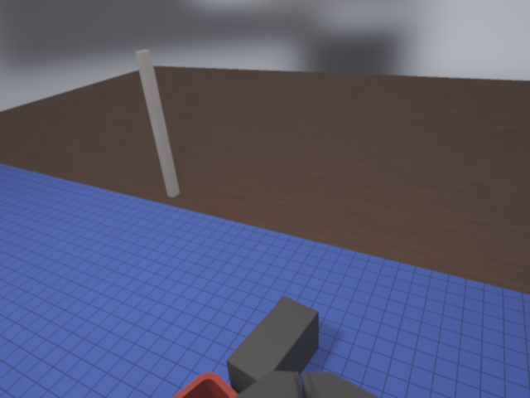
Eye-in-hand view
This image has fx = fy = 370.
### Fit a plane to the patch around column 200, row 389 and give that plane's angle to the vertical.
0 degrees.

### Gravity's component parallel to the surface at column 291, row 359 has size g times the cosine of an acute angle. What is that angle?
0 degrees.

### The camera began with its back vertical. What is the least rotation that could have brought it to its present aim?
30 degrees.

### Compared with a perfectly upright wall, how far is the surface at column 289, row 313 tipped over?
90 degrees.

